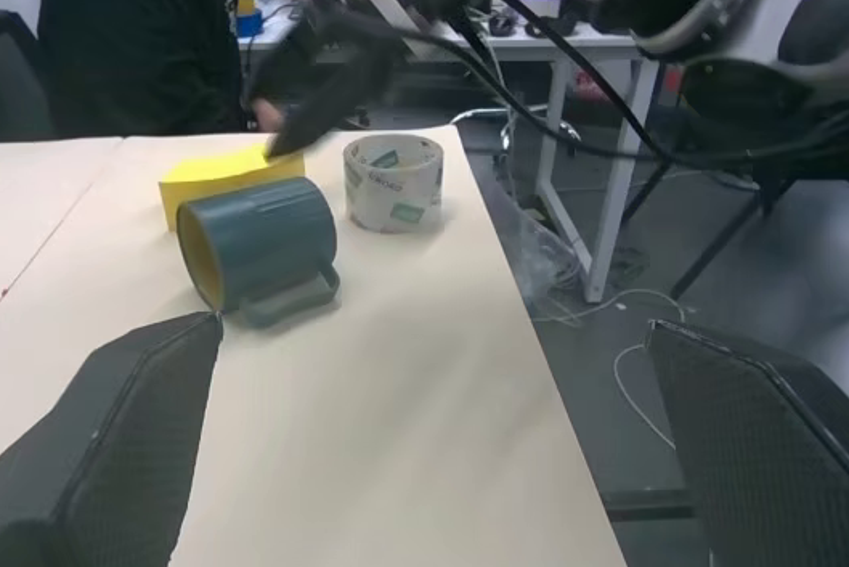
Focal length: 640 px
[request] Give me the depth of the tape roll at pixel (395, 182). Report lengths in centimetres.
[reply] approximately 55.2 cm
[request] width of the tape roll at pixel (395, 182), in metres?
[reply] approximately 0.087 m
